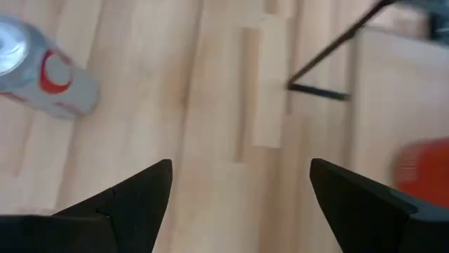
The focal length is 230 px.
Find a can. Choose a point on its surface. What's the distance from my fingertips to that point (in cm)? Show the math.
Where the fingertips would meet: pixel (245, 167), depth ≈ 10.9 cm
Can: pixel (44, 81), depth ≈ 19.4 cm
Ahead = object depth - fingertip depth = 19.4 - 10.9 = 8.5 cm
Right of the fingertips ≈ -16.4 cm
Down from the fingertips ≈ -5.8 cm
Total distance = sqrt(ahead^2 + right^2 + down^2) = sqrt(8.5^2 + (-16.4)^2 + (-5.8)^2) = 19.4 cm
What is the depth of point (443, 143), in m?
0.157
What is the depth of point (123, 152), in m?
0.287
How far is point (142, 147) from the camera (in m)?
0.291
